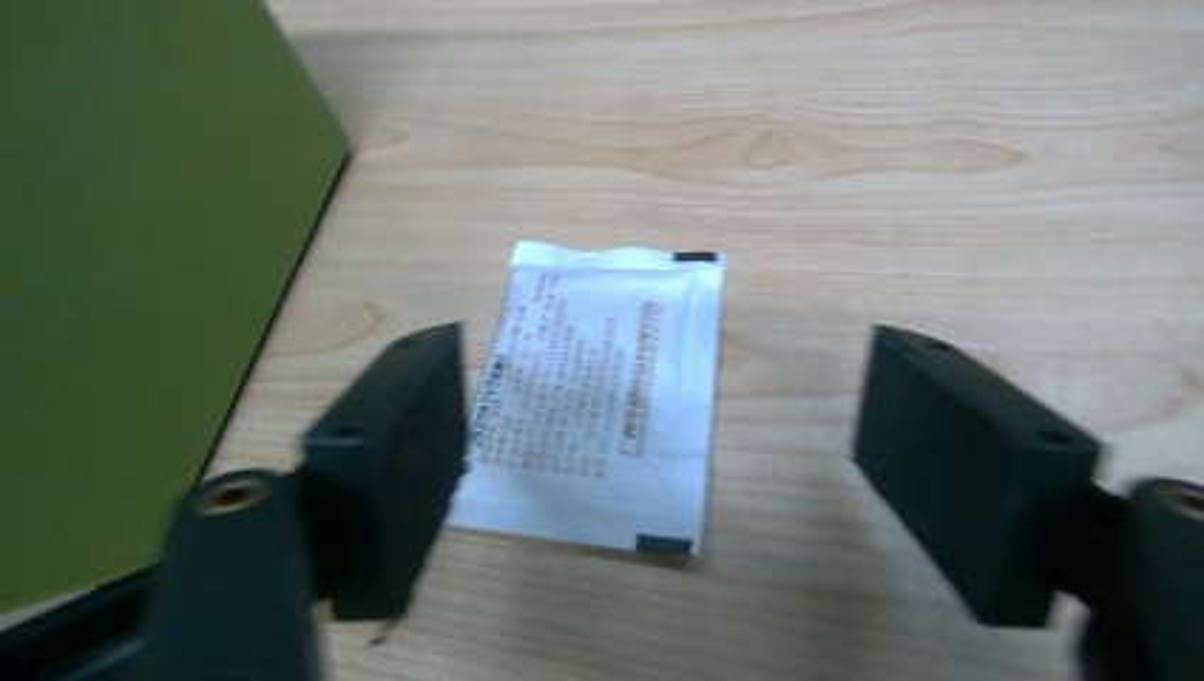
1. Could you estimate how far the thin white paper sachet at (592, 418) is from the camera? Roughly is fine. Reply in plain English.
From where the picture was taken, the thin white paper sachet at (592, 418) is about 124 mm away.
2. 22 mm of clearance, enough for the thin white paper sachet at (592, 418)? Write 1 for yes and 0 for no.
0
